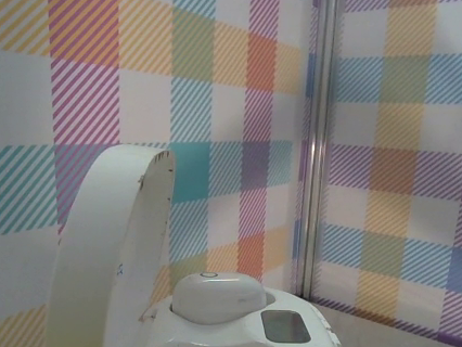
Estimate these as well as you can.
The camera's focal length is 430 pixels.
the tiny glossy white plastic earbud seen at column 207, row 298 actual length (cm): 2.0
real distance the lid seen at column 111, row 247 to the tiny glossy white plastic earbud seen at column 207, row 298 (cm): 3.7
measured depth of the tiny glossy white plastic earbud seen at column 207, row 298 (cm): 8.6
